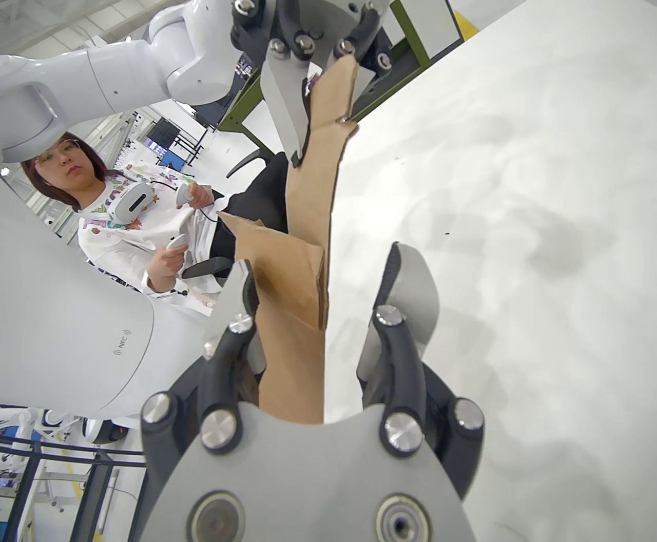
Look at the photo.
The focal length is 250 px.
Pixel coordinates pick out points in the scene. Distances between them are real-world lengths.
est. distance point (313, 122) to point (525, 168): 27 centimeters
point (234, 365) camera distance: 7 centimeters
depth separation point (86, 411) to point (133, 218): 42 centimeters
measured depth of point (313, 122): 11 centimeters
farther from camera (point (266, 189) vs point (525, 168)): point (266, 189)
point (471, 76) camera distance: 37 centimeters
